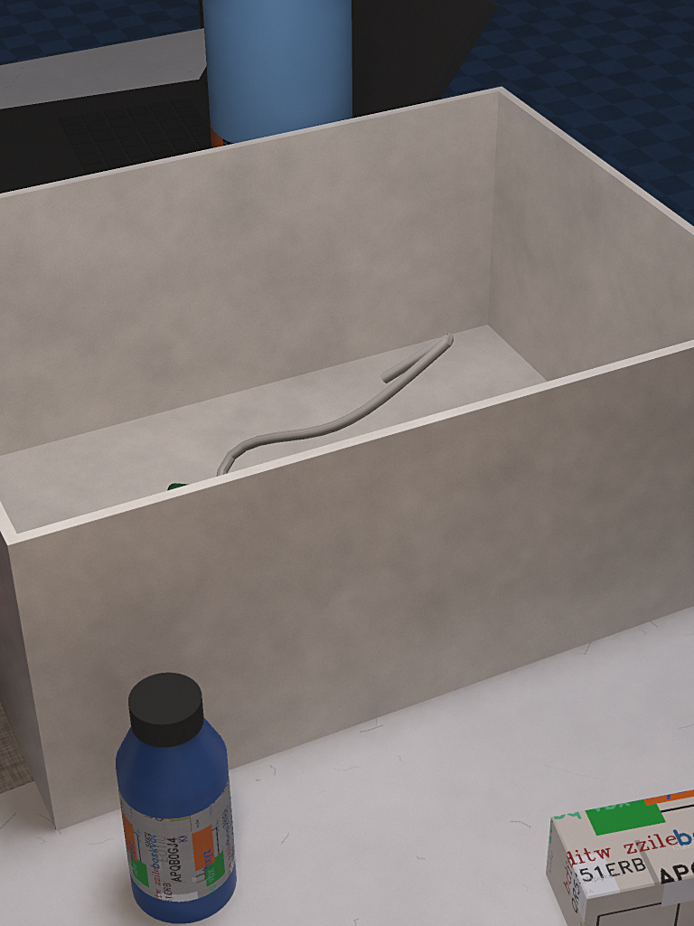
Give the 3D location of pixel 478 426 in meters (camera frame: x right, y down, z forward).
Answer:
(0.059, -0.016, 0.741)

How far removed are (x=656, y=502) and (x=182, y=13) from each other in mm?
2927

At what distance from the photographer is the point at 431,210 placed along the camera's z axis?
3.403 feet

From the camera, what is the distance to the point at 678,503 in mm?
831

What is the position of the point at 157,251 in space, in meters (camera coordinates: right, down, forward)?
(-0.111, -0.124, 0.966)

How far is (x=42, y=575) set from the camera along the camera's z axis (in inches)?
26.67

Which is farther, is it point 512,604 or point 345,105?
point 345,105

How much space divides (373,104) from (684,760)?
569 millimetres

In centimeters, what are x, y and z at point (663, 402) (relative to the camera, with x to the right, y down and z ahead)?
(15.1, -2.9, 78.6)

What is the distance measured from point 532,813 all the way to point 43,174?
0.717 meters

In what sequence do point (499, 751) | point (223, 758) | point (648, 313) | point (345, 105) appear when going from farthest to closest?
point (345, 105) → point (648, 313) → point (499, 751) → point (223, 758)

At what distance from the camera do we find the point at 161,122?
135.0cm

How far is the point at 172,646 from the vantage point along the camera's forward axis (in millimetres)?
731

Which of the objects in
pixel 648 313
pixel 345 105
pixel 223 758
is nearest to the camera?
pixel 223 758

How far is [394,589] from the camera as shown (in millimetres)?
774

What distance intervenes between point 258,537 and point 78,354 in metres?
0.304

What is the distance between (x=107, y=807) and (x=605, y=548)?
0.274 meters

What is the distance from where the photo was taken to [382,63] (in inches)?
46.47

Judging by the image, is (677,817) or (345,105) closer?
(677,817)

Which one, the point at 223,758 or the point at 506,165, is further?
the point at 506,165

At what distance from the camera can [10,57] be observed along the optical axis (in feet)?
10.990

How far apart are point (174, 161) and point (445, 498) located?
298mm

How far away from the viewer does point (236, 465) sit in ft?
3.230
